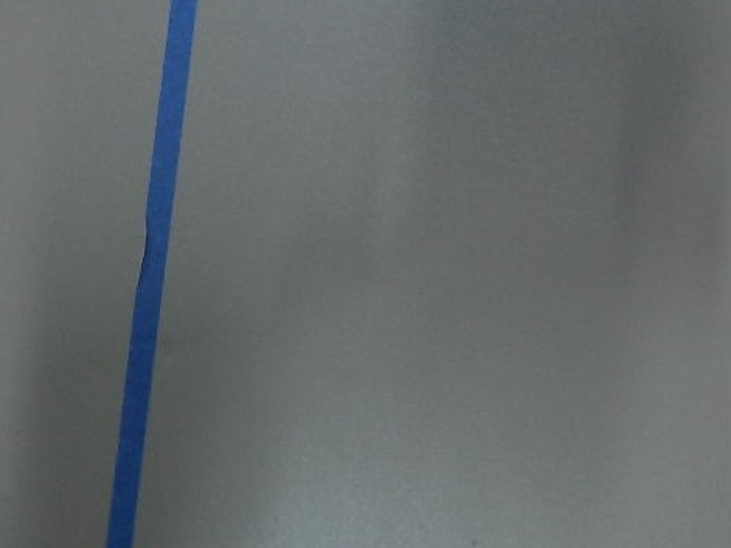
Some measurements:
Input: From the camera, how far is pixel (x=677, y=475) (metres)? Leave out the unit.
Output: 0.272
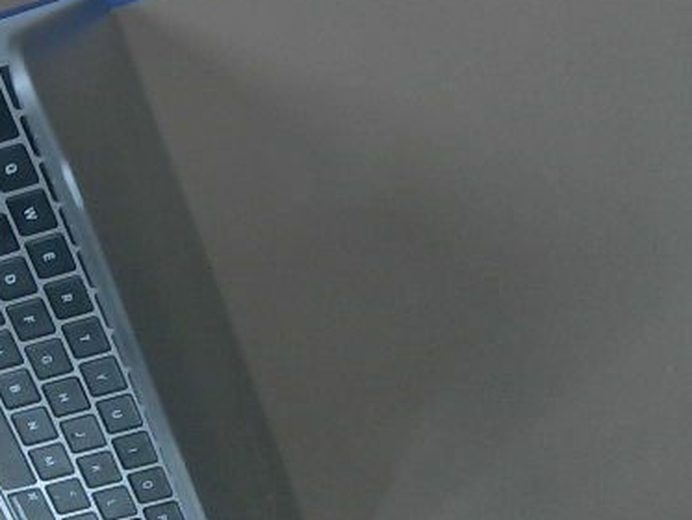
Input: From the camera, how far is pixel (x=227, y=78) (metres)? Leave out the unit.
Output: 0.326
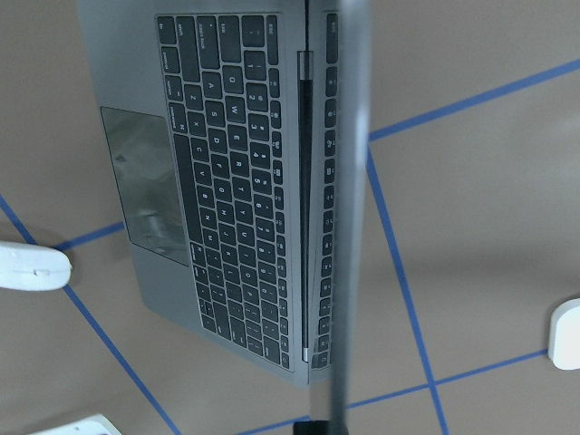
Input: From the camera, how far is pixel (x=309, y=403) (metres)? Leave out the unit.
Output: 0.640
